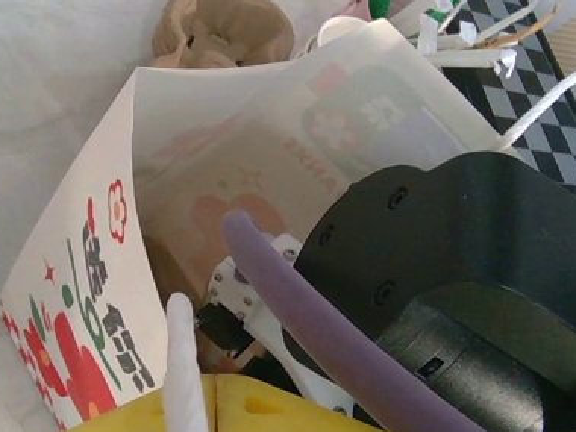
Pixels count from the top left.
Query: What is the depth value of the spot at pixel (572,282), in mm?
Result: Looks like 130 mm.
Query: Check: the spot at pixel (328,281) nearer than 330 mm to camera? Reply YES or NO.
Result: YES
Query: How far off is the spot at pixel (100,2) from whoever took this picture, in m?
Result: Maybe 0.505 m.
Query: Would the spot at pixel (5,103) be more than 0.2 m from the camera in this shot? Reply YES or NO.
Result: YES
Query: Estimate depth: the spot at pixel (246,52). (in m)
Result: 0.515 m.
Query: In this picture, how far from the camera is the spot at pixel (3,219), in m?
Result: 0.384 m or so.
